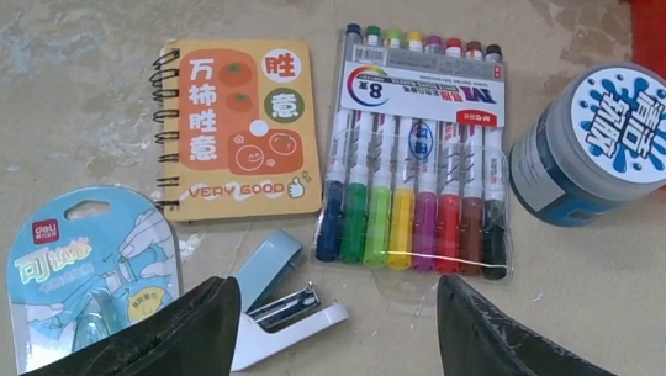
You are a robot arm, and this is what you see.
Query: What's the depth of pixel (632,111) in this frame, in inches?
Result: about 9.3 in
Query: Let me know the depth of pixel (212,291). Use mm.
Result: about 127 mm
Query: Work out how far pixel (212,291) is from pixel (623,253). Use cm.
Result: about 25.0 cm
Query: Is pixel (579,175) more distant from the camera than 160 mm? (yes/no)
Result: yes
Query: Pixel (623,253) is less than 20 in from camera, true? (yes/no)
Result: yes
